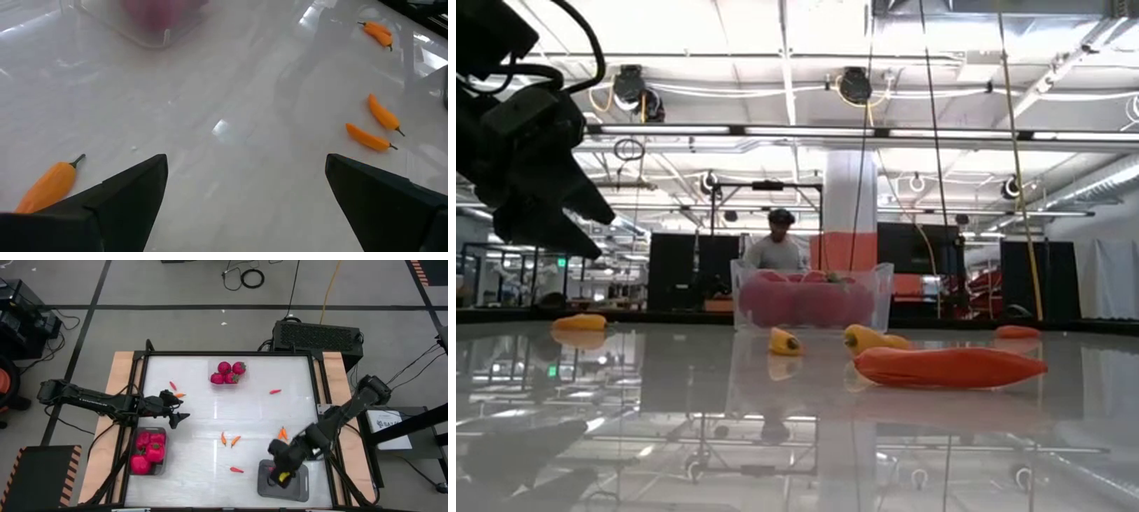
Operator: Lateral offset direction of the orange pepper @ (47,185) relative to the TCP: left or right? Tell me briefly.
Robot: The answer is left.
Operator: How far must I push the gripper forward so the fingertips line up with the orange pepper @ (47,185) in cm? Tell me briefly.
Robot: Roughly 2.7 cm ahead of the tips.
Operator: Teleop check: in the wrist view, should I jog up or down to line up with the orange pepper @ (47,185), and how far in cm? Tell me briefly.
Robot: Estimate: 2.9 cm down.
